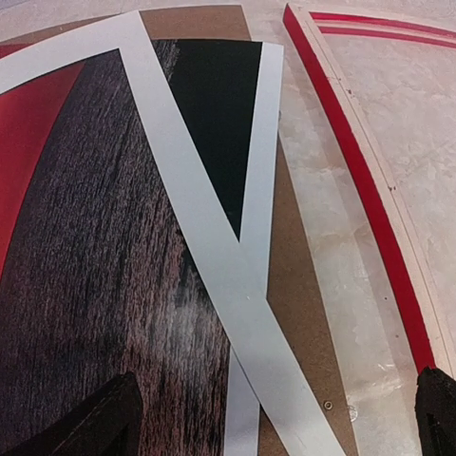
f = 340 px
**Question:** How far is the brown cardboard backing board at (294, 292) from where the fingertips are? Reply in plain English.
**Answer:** Measured from the fingertips, the brown cardboard backing board at (294, 292) is 8.0 cm away.

